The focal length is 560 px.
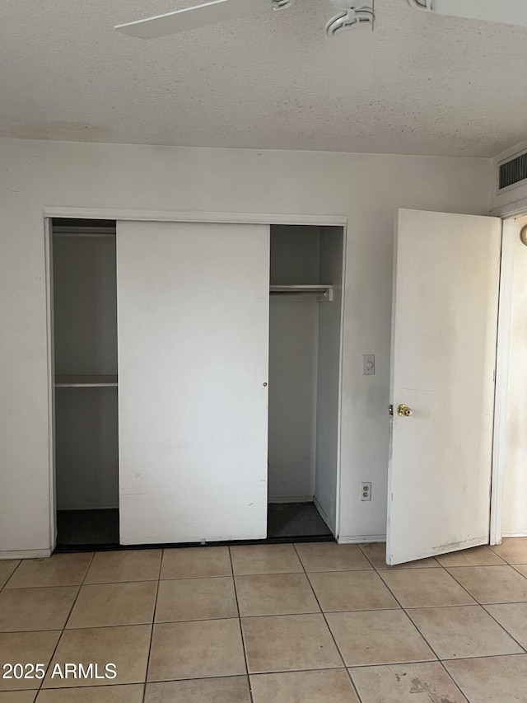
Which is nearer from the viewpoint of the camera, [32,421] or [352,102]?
[352,102]

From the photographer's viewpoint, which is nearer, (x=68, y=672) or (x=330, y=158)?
(x=68, y=672)

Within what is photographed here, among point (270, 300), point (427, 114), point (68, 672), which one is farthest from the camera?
point (270, 300)

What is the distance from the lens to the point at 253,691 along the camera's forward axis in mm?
2191

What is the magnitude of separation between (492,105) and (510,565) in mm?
2558

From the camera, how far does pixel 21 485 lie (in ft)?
10.9

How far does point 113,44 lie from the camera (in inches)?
81.4

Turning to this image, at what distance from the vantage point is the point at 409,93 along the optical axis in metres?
2.51

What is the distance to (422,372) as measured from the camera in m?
3.24

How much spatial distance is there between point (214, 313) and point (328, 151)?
1.22 meters

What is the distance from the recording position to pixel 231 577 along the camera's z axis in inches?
124

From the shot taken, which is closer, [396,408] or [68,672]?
[68,672]

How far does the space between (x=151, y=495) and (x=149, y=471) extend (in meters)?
0.15

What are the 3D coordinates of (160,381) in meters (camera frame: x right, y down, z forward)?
(-0.64, 0.18, 3.47)

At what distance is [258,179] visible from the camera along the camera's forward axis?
3.40 metres

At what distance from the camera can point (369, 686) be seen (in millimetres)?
2227

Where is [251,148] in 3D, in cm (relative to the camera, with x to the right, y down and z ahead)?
(-7, -122, 337)

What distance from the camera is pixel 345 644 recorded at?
251 centimetres

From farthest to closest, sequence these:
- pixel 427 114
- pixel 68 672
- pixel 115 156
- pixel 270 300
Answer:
pixel 270 300
pixel 115 156
pixel 427 114
pixel 68 672

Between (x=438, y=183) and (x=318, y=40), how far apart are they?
179 cm

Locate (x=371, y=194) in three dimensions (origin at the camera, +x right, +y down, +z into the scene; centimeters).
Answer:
(68, -98, 349)

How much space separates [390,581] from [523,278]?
2088mm

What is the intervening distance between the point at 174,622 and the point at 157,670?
0.36 m
